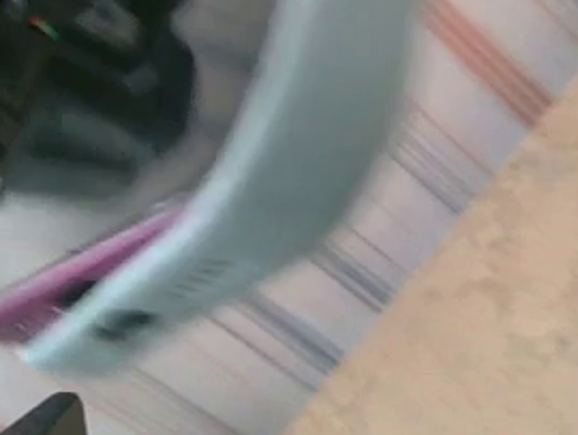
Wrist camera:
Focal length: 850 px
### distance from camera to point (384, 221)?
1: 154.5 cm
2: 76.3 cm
2

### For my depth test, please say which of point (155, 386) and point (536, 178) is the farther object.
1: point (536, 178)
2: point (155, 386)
2

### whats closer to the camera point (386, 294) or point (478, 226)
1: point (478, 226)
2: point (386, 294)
1

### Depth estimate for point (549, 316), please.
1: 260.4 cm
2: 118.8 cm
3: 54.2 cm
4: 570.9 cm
3

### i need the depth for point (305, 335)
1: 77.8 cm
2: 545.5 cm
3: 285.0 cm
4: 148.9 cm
1

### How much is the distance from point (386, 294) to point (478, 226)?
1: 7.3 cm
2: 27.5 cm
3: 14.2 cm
3

